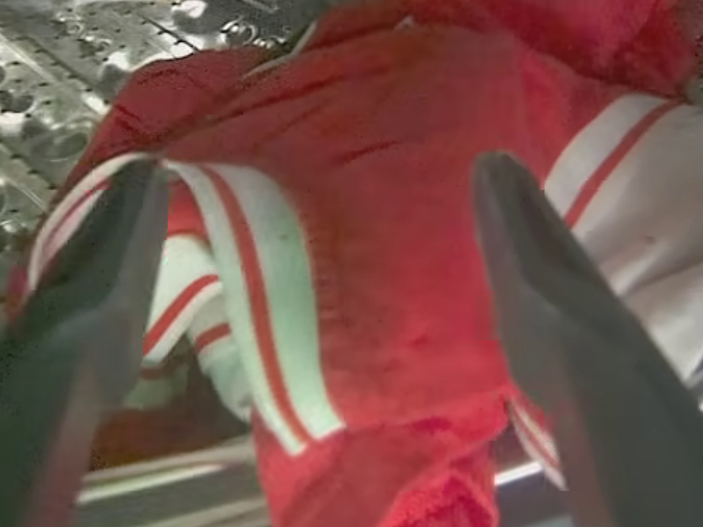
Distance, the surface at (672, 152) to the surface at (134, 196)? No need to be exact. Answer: ~14 cm
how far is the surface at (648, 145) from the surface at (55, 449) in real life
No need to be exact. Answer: ~16 cm
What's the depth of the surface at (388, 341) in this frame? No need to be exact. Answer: ~15 cm
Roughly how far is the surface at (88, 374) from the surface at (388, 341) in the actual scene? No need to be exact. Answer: ~7 cm
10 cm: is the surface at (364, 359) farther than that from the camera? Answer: yes
